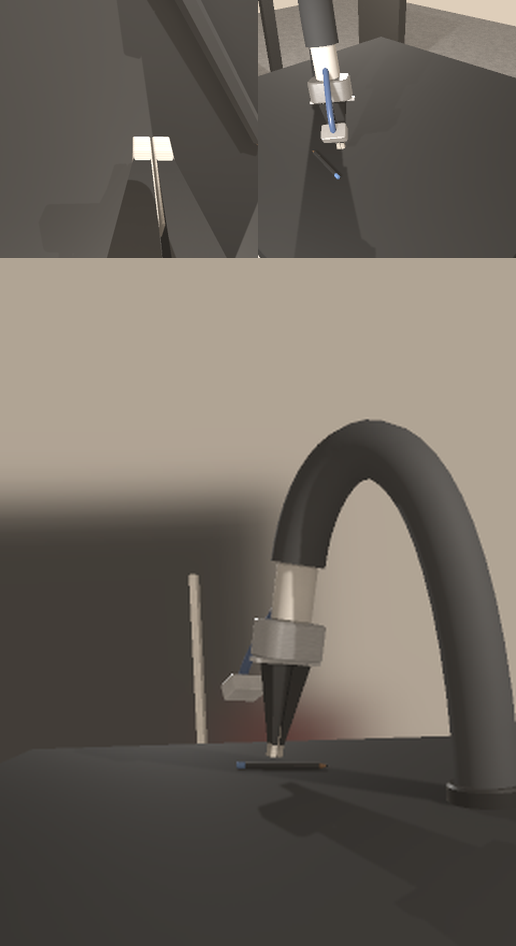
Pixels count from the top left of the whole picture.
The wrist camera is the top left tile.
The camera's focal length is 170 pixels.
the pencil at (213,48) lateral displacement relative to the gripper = right 1.1in
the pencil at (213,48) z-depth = 3.3in
